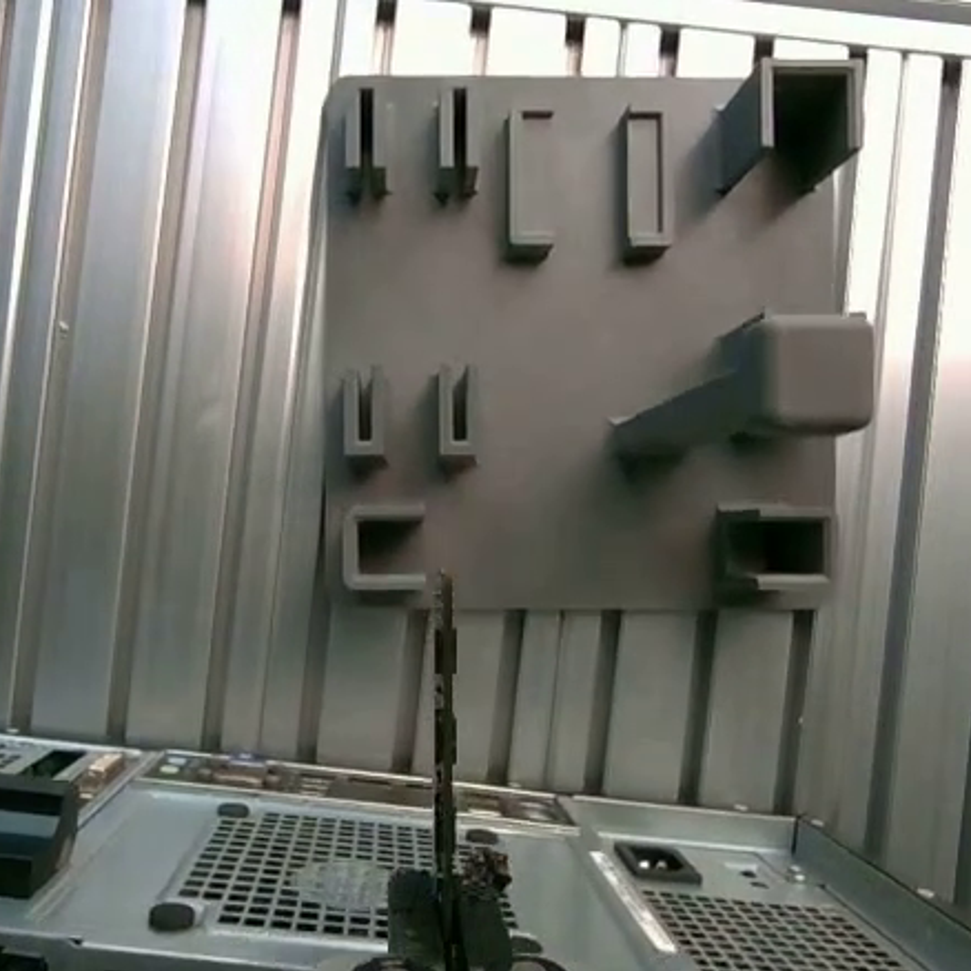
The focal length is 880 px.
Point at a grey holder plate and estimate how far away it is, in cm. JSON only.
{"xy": [548, 260], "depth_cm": 35.4}
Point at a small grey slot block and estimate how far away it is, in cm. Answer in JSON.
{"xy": [794, 111], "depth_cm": 33.5}
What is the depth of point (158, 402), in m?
0.359
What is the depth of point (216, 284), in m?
0.359
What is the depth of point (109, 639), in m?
0.358
